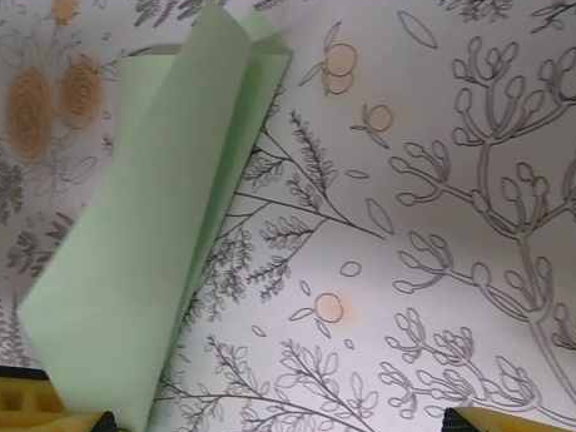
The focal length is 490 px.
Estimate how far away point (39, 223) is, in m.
0.23
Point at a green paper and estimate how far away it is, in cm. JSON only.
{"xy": [100, 314], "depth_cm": 14.1}
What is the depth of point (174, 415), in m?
0.19
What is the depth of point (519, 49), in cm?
10.9
